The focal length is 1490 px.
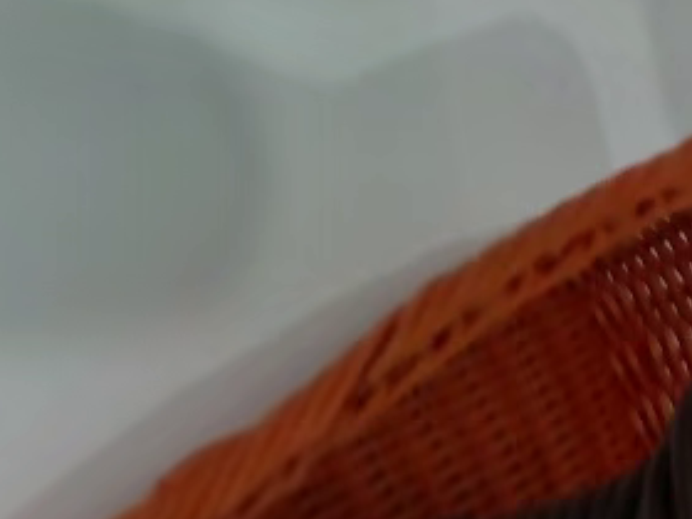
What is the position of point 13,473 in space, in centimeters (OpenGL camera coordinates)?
(-7.4, -4.8, -33.1)

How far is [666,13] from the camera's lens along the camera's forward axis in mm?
506

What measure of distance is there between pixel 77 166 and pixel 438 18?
0.133 metres

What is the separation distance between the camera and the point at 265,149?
38.5cm

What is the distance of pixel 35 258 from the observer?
337mm

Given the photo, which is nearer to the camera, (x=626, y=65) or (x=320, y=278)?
(x=320, y=278)

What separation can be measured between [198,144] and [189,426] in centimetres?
7.0

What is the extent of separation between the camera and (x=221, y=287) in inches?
14.71

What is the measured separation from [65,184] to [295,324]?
7.8 centimetres

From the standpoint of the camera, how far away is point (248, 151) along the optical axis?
1.252 feet

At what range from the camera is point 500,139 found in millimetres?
448

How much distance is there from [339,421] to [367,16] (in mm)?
156

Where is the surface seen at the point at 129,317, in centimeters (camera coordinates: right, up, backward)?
(-5.2, -1.4, -35.4)

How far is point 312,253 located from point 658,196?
8.9 cm

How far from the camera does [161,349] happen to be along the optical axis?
1.182ft

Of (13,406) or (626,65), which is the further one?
(626,65)

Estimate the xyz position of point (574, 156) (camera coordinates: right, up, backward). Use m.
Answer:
(0.070, 0.032, -0.471)

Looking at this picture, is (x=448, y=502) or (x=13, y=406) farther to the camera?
(x=448, y=502)

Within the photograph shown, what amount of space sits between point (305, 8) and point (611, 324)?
127mm

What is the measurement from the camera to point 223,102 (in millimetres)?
376

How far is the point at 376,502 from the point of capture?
392mm
